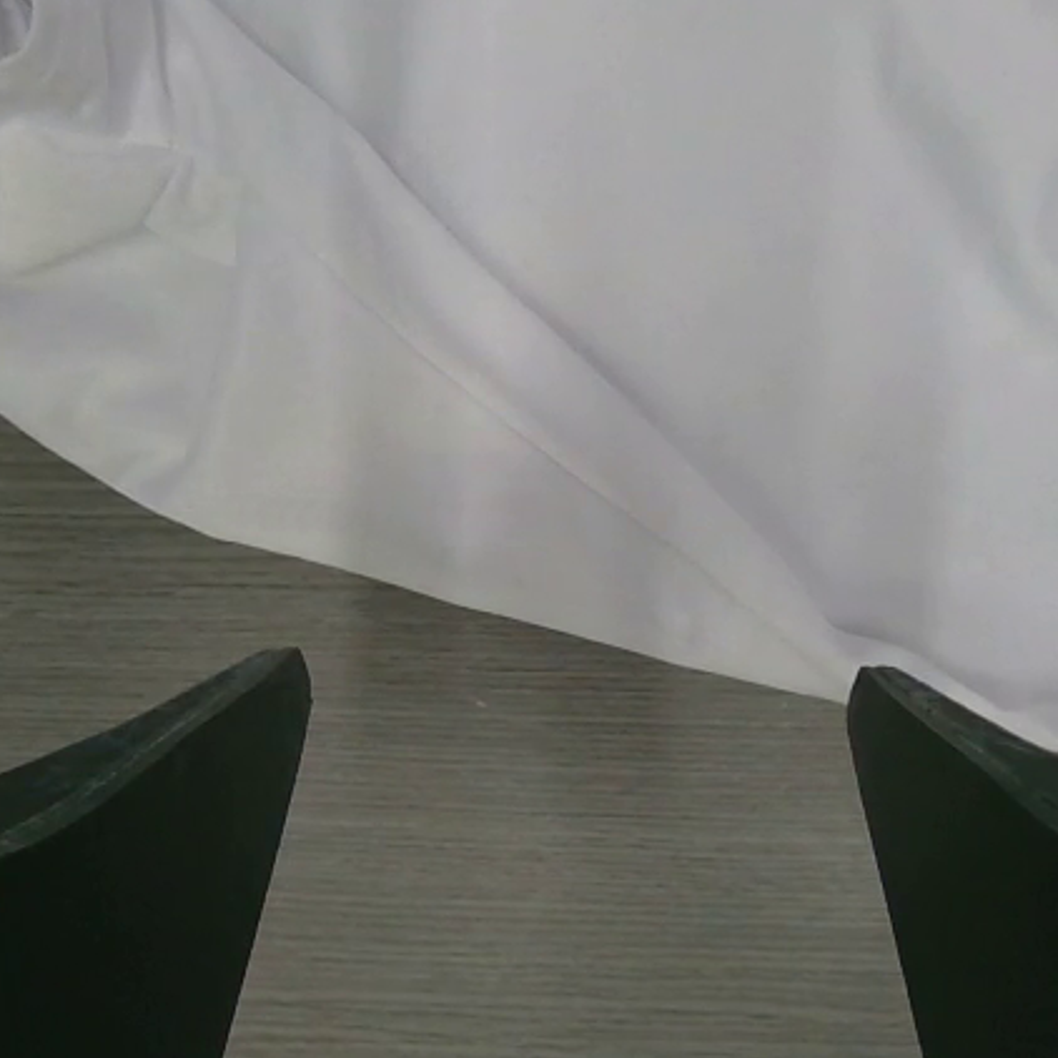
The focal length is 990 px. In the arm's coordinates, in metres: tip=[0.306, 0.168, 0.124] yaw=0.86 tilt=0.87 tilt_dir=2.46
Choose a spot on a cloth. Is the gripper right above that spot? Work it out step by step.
Cloth: pixel (790, 327)
Spot straight below the gripper: (593, 636)
Gap right in the picture ≈ 0.051 m
Gap up in the picture ≈ 0.081 m
Picture right, in the arm's axes = (cos(yaw), sin(yaw)) = (cos(0.86), sin(0.86)) = (0.652, 0.758)
Picture up, in the arm's axes = (-sin(yaw), cos(yaw)) = (-0.758, 0.652)
Move = gap right · picture right + gap up · picture up = 0.051 · (0.652, 0.758) + 0.081 · (-0.758, 0.652) = (-0.028, 0.091) m
Goal = tip + move = (0.306, 0.168) + (-0.028, 0.091) = (0.278, 0.259) m
Distance to move = √((-0.028)² + 0.091²) = 0.095 m
Lined up (within 0.02 m)? 0.095 ≥ 0.02, so no
